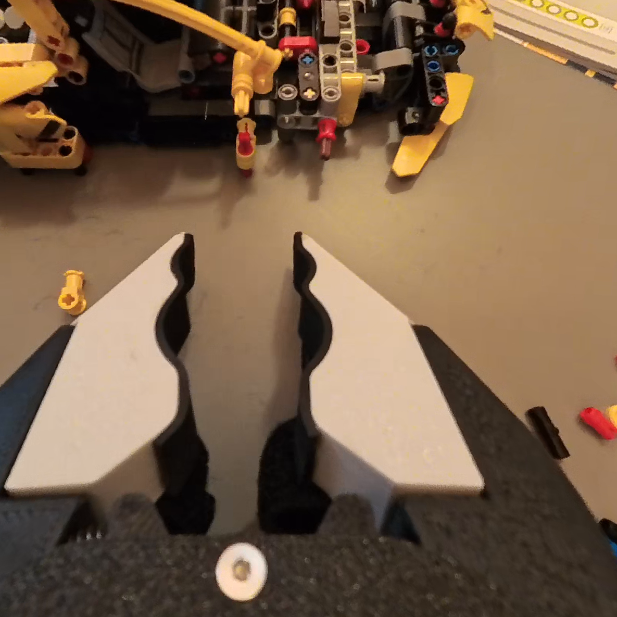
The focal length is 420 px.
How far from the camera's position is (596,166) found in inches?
7.27

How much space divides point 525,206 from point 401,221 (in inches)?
1.92

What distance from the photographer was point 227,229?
165mm

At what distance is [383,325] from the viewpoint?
9.7 centimetres

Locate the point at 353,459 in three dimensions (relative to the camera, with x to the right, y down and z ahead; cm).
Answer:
(0.6, 2.3, 6.9)

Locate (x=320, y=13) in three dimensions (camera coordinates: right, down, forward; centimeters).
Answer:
(0.4, -11.7, 16.0)

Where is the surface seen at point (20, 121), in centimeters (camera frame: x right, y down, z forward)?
(-10.2, -6.6, 13.0)

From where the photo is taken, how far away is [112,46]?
0.146m

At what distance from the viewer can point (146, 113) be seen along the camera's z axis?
0.164 m

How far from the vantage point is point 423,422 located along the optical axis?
3.02 inches

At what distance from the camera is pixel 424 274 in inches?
6.56

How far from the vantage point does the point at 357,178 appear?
176mm

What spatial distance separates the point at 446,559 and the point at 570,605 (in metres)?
0.015

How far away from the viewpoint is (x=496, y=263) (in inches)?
6.69
